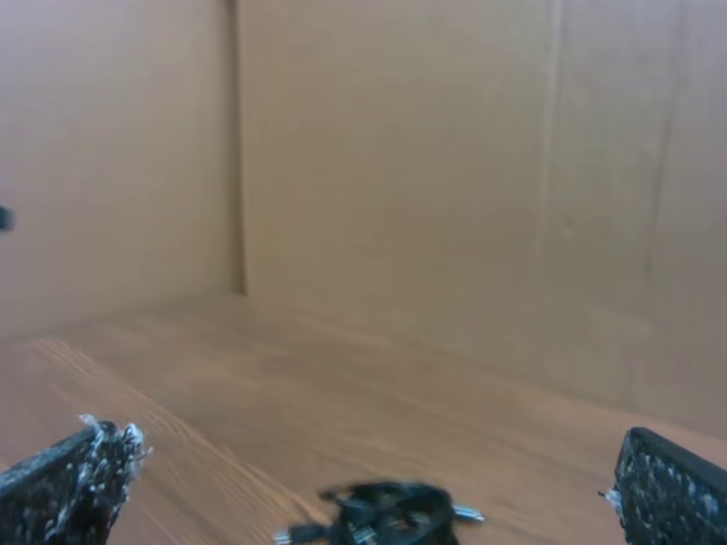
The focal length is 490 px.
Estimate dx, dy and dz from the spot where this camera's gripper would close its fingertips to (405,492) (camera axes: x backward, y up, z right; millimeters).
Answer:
(-319, -152, 32)

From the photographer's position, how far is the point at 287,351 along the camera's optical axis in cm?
80.8

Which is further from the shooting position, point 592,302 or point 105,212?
point 105,212

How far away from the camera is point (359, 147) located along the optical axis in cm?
83.7

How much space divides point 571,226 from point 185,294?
0.820 metres

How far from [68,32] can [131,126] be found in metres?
0.177

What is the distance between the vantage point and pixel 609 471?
1.579 ft

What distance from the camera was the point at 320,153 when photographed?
908 millimetres

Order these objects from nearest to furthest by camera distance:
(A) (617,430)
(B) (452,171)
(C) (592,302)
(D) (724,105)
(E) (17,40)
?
(D) (724,105) → (A) (617,430) → (C) (592,302) → (B) (452,171) → (E) (17,40)

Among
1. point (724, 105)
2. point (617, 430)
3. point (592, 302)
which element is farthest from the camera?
point (592, 302)

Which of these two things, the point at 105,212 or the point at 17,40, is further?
the point at 105,212

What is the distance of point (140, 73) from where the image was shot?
3.133ft

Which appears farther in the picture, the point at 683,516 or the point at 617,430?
the point at 617,430

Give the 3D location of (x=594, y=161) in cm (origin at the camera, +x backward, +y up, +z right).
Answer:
(-58.3, 13.5, 28.0)

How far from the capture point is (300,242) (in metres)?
0.986

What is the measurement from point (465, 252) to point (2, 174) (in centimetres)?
76.4

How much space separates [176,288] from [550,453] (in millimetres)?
841

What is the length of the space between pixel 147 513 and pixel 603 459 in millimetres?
445

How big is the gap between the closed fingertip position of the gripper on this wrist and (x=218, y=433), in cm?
52.1

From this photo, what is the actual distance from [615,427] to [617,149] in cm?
32.6

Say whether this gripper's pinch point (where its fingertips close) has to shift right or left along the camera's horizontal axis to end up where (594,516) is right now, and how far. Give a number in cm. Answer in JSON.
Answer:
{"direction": "right", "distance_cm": 19.9}

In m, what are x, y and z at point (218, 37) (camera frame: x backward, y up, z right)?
(-1.058, 0.506, -0.310)

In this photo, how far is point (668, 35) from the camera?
1.671 ft

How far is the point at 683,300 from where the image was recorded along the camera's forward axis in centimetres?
54.4

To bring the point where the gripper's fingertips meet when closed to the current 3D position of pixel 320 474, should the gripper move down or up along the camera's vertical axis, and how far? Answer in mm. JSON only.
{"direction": "down", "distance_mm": 166}

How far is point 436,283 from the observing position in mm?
774

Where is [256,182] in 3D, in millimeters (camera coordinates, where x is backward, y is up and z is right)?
(-1057, 192, -227)
